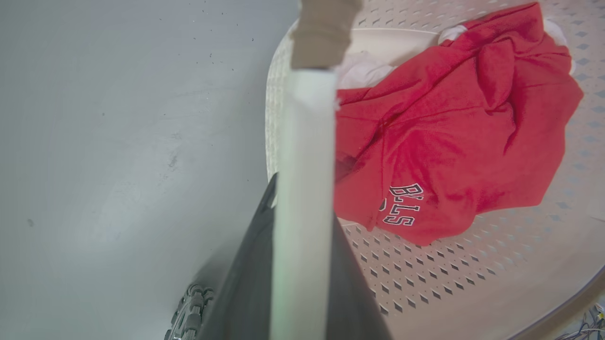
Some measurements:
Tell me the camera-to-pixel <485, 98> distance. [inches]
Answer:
8 in
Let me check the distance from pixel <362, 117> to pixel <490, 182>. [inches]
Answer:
6 in
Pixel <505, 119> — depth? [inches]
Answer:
8 in
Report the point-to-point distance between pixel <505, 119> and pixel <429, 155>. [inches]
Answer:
3 in
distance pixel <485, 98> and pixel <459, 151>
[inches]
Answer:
2 in
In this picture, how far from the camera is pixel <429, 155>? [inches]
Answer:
8 in
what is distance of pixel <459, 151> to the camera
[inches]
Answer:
8 in
